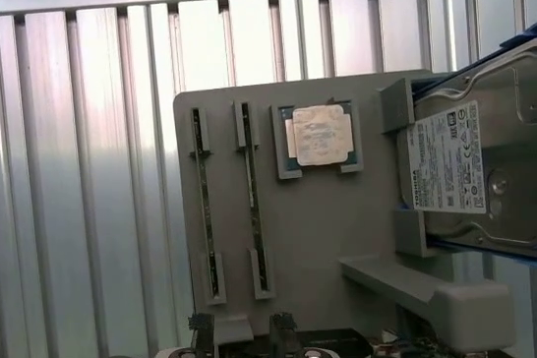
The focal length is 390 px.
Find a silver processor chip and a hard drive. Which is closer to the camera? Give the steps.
Silver processor chip: pixel (320, 135), depth ~ 28.5 cm
Hard drive: pixel (468, 155), depth ~ 21.5 cm
Compare the depths: 21.5 < 28.5
Answer: hard drive
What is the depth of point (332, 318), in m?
0.302
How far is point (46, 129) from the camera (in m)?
0.300
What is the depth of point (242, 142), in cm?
27.5
